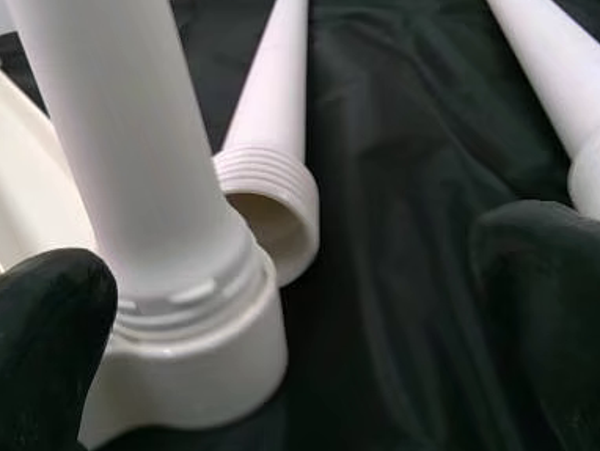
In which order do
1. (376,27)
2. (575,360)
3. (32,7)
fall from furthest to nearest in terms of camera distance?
(376,27)
(32,7)
(575,360)

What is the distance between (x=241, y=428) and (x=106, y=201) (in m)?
0.075

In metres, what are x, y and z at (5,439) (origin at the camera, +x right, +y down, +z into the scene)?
(-0.029, 0.021, 0.061)

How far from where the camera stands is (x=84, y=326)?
8.4 cm

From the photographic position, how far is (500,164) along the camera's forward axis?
0.285 meters

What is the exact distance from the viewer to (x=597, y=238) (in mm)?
78

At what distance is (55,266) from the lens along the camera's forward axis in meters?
0.086

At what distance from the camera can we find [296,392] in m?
0.190

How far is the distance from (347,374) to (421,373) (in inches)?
0.84

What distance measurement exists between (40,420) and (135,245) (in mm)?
92

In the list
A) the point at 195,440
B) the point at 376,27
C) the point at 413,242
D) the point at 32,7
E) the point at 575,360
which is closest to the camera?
the point at 575,360

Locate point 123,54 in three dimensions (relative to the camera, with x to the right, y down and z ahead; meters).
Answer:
(-0.039, -0.038, 0.135)

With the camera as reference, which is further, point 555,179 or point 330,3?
point 330,3

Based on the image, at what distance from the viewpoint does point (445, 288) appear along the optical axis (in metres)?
0.219

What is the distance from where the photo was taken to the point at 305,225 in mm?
228

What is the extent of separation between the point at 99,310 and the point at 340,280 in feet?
0.476

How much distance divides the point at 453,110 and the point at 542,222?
261 millimetres

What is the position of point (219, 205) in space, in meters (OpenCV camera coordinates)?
(-0.022, -0.006, 0.170)

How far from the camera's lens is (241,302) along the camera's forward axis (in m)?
0.172

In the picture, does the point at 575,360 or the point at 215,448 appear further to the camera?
the point at 215,448

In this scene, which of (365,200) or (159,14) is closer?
(159,14)

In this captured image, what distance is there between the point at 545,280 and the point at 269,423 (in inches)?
4.62

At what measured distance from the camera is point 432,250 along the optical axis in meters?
0.238
